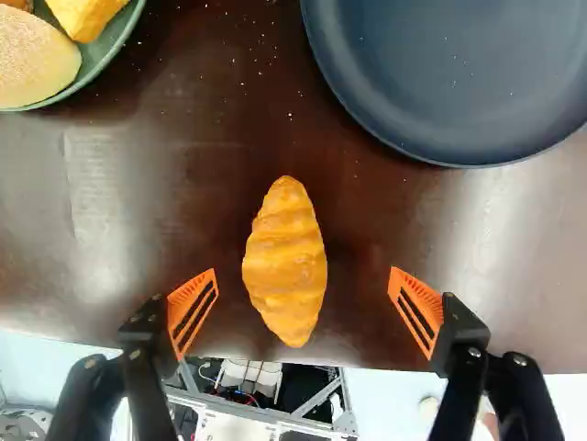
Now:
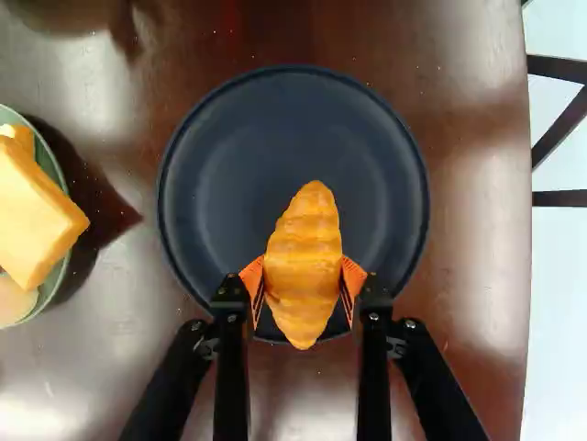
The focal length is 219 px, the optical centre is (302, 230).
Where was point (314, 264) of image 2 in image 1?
moved
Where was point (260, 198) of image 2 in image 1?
out of view
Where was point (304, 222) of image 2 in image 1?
moved
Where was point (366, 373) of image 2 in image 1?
on the gripper
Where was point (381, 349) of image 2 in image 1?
on the gripper
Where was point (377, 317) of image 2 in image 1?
on the gripper
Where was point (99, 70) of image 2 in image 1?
out of view
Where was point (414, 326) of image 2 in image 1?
on the gripper
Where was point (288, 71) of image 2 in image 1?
out of view
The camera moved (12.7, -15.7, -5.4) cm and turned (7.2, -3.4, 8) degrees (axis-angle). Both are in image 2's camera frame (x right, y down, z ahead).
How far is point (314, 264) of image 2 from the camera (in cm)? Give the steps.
Same point in image 1: it moved, so can't triangulate
Depth ≈ 15.4 cm
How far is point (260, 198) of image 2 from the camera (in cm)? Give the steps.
Same point in image 1: out of view, so can't triangulate
Depth ≈ 21.7 cm
